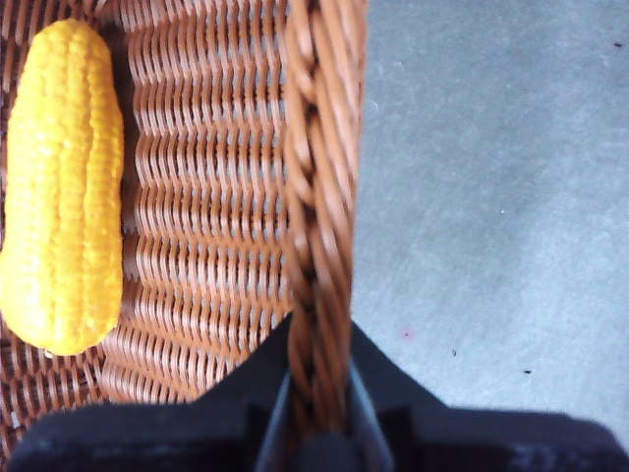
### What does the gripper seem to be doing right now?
It seems to be gripping, or about to grip, the braided rim of a wicker basket.

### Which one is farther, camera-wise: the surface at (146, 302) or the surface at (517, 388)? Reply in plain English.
Of the surface at (146, 302) and the surface at (517, 388), the more distant from the viewpoint is the surface at (517, 388).

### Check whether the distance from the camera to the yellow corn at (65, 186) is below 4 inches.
no

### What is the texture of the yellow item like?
It has a bumpy surface with rows of kernels running along its length.

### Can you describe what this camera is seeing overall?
A brown wicker basket takes up the left side of the view, with a yellow ear of corn inside it. The basket's braided edge runs down the middle between the dark fingers of a gripper at the bottom. To the right is a plain grayish surface with a few tiny specks on it.

